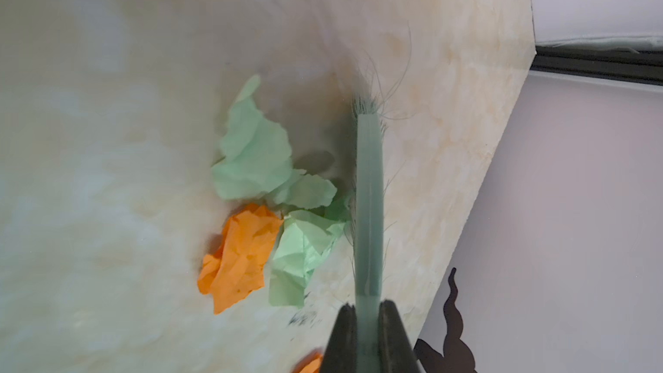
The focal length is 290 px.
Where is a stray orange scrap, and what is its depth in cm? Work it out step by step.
Pixel: (230, 279)
Edge pixels: (221, 311), (253, 204)
Size in pixels = √((253 - 221)² + (311 - 204)²) = 112 px
Actual size ≈ 5.7 cm
Distance from the camera = focal length × actual size / size in pixels = 290 × 5.7 / 112 = 14.8 cm
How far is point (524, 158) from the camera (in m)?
0.49
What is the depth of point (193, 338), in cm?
15.1
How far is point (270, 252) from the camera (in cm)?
16.6
